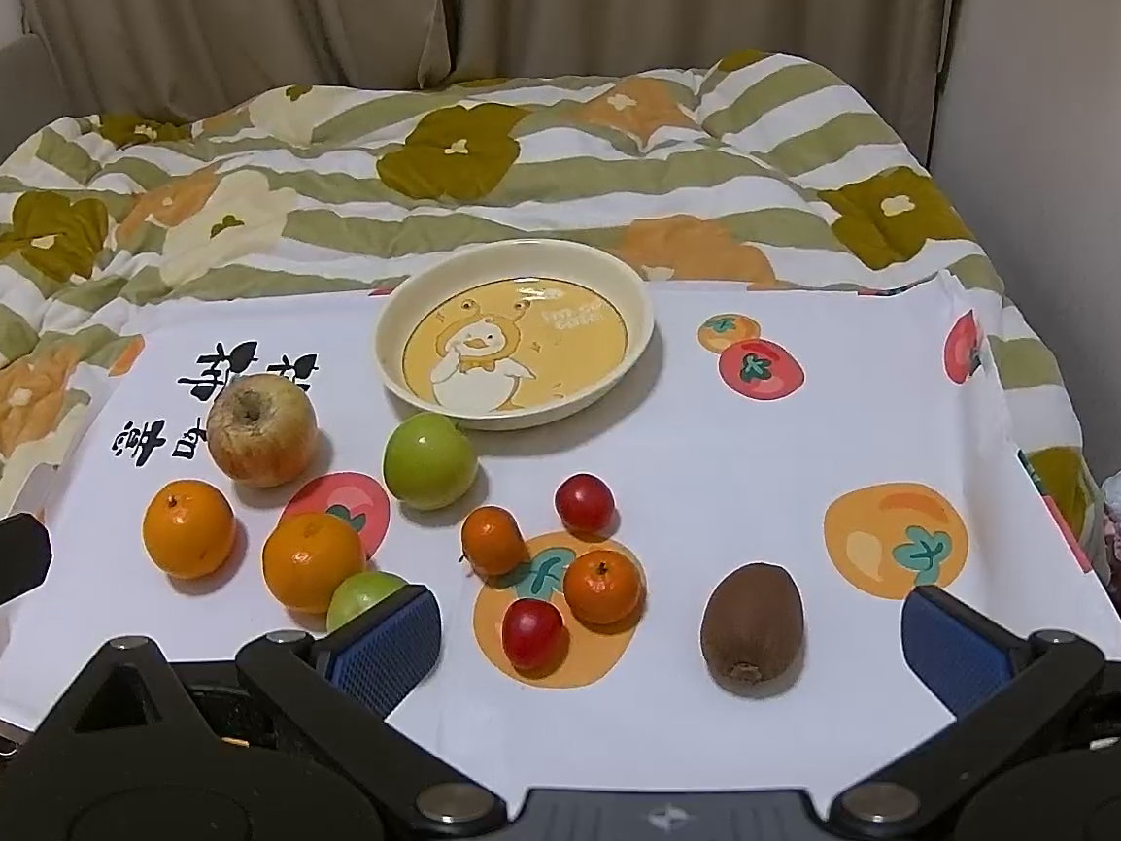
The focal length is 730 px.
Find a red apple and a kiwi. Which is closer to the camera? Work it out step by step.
Red apple: at (261, 431), depth ~ 38.2 cm
Kiwi: at (752, 622), depth ~ 32.8 cm
Depths: 32.8 < 38.2
Answer: kiwi
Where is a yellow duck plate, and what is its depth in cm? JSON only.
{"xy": [402, 310], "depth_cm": 50.9}
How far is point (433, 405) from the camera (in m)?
0.466
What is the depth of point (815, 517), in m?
0.415
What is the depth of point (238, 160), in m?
1.081
